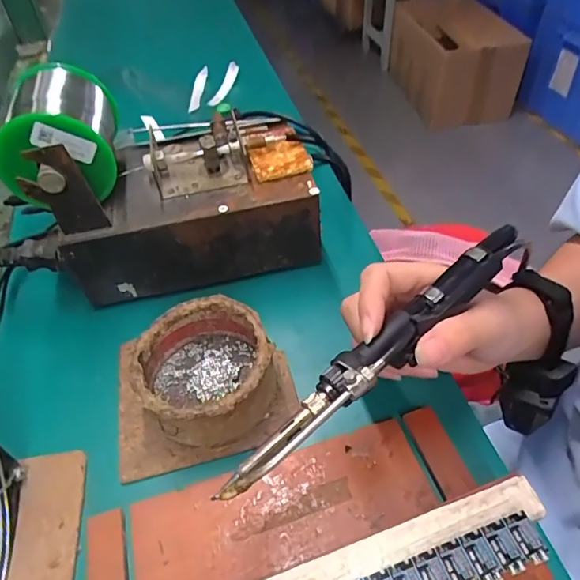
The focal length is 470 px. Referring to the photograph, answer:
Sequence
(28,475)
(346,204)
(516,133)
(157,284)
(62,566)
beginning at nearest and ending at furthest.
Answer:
(62,566), (28,475), (157,284), (346,204), (516,133)

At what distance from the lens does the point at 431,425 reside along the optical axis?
0.274 m

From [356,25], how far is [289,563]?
9.125 ft

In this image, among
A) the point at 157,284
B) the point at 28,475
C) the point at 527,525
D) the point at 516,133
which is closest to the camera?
the point at 527,525

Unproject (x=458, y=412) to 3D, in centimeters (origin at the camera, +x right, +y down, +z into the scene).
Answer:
(10.2, 7.4, 28.4)

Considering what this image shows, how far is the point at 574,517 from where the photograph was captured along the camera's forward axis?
1.049ft

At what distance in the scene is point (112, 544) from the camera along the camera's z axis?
244 millimetres

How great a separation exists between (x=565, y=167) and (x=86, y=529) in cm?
231.8

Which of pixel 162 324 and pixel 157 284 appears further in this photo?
pixel 157 284

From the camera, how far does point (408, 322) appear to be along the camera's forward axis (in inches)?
9.28

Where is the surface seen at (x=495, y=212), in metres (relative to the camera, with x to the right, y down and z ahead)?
(0.927, -0.348, 2.129)

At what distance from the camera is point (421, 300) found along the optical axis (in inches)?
9.84

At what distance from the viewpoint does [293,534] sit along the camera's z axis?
0.780ft

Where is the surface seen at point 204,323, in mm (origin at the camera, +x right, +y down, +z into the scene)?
(-58, 23, 320)

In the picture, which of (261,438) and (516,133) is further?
(516,133)

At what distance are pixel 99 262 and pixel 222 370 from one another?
4.59 inches

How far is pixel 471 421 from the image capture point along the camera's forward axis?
0.283 metres

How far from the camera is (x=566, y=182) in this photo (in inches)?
80.59

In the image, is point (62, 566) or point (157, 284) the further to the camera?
point (157, 284)

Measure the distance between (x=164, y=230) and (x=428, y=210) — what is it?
197.7cm

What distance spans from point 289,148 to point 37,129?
0.169 meters

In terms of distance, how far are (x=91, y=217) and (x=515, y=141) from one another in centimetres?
214.5

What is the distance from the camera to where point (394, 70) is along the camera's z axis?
235.1cm
